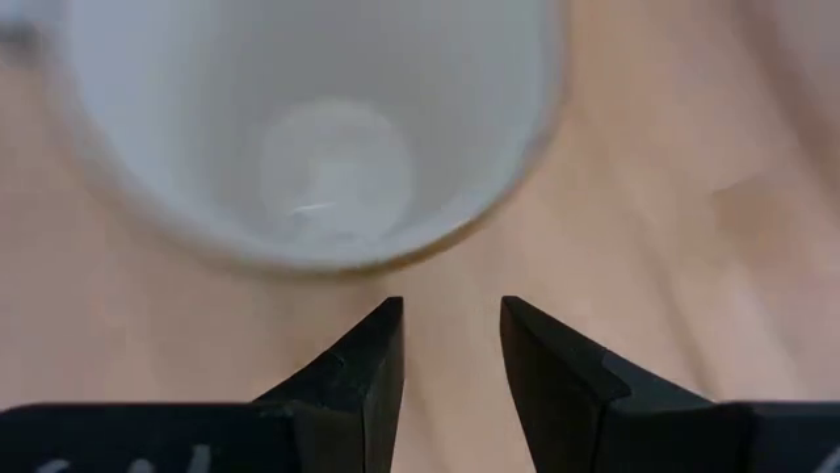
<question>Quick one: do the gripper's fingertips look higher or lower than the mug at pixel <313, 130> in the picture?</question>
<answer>lower</answer>
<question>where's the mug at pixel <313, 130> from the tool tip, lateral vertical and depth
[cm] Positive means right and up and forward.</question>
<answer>-5.8, 3.4, 10.2</answer>
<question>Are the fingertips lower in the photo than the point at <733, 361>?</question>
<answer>no</answer>
